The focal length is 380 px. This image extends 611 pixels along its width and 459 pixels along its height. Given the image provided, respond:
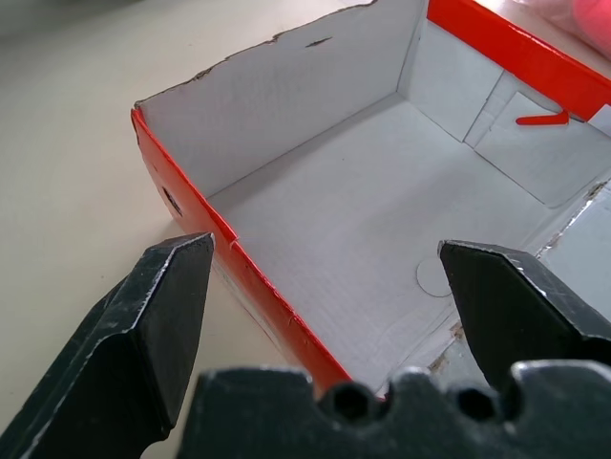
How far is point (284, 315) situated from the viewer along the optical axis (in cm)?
12.0

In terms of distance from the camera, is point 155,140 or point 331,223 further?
point 331,223

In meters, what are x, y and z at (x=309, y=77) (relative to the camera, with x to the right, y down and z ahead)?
(0.005, -0.090, 0.226)

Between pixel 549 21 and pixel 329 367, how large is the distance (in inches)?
16.85

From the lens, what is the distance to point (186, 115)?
18.2 cm

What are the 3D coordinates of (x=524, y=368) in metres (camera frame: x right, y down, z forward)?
(0.032, 0.020, 0.054)

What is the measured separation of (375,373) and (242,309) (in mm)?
75

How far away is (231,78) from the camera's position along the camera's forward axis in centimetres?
18.7

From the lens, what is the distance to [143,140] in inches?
6.34

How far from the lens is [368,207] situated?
0.243 metres

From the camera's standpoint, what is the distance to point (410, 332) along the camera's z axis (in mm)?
202

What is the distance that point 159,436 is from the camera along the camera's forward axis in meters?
0.067

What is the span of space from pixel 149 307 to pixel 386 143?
241mm

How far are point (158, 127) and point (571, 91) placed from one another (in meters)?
0.219

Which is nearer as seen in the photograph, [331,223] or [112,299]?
[112,299]

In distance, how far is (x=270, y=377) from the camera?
5.3 centimetres

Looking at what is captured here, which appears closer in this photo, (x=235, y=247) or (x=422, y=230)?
(x=235, y=247)

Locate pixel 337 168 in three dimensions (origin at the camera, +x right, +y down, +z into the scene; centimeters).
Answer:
(2.5, -4.1, 25.7)

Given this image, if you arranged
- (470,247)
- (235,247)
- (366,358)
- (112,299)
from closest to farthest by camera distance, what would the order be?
1. (112,299)
2. (470,247)
3. (235,247)
4. (366,358)

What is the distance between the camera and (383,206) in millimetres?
244

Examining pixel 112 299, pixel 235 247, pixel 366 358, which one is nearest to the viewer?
pixel 112 299

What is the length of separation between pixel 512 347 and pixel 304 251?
0.516ft
